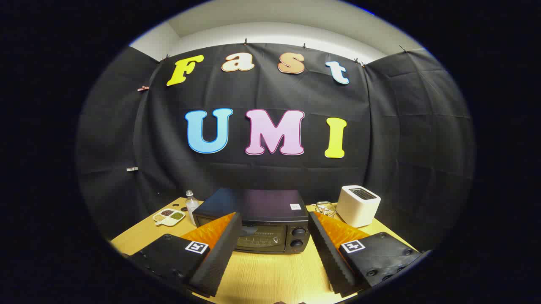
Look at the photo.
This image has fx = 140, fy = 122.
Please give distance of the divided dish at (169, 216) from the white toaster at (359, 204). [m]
Approximately 0.851 m

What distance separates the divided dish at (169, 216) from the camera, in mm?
Approximately 461 mm

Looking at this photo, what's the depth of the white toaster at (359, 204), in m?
Approximately 0.445 m

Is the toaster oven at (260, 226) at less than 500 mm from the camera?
Yes

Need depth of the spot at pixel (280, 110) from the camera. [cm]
Approximately 83.7 cm

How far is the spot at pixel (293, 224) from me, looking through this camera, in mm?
Approximately 313 mm

